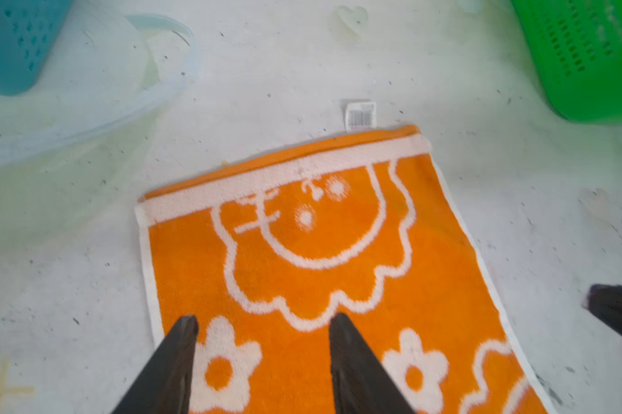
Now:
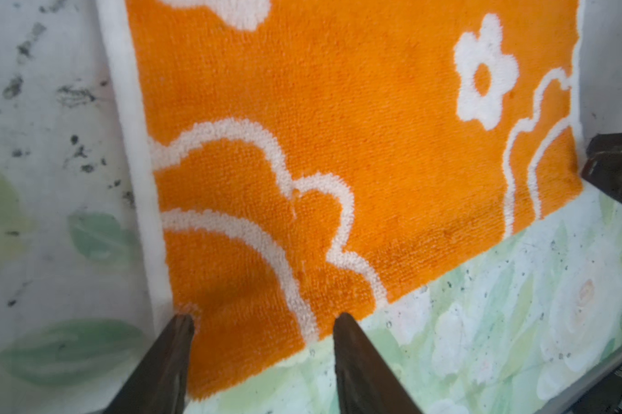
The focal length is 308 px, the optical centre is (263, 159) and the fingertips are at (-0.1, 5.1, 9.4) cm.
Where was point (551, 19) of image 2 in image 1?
[464, 308]
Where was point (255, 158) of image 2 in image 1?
out of view
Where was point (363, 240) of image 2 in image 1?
out of view
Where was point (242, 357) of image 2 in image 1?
out of view
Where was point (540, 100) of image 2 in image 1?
[481, 372]
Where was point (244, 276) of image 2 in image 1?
out of view
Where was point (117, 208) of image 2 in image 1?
out of view
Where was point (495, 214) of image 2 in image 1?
out of view
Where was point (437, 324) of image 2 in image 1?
out of view
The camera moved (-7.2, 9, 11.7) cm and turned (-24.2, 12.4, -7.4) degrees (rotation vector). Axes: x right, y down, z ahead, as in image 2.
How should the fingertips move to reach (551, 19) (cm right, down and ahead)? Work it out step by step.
Same point in image 1: (464, 308)
Lens distortion: small
Without the rotation = (464, 308) rotated by (24.2, -12.4, 7.4) degrees = (355, 176)
Shift in x = 355 - 551 = -196 px
Pixels from centre = 355 - 263 = 92 px
Depth = (focal length · move right - pixels from centre · move ahead) / shift = (308 · (-7.2) - 92 · 11.7) / (-196) = (-2217.6 - 1076.4) / (-196) = -3294 / (-196) = 16.8 cm
Right of the camera ≈ 15.8 cm
Down from the camera ≈ -7.1 cm
Offset = (right, down, depth) - fingertips = (15.8, -7.1, 16.8) - (-0.1, 5.1, 9.4) = (15.9, -12.2, 7.4) cm
Between the fingers? no
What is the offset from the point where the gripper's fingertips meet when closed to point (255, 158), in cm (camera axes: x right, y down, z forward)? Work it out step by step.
Same point in image 1: out of view, so can't triangulate
Depth ≈ 10.3 cm
Right of the camera = (x - centre x) · depth / focal length = (255 - 263) · 10.3 / 308 = -0.3 cm
Down from the camera = (y - centre y) · depth / focal length = (158 - 159) · 10.3 / 308 = 0.0 cm
Offset = (right, down, depth) - fingertips = (-0.3, 0.0, 10.3) - (-0.1, 5.1, 9.4) = (-0.2, -5.1, 0.9) cm
Between the fingers? no
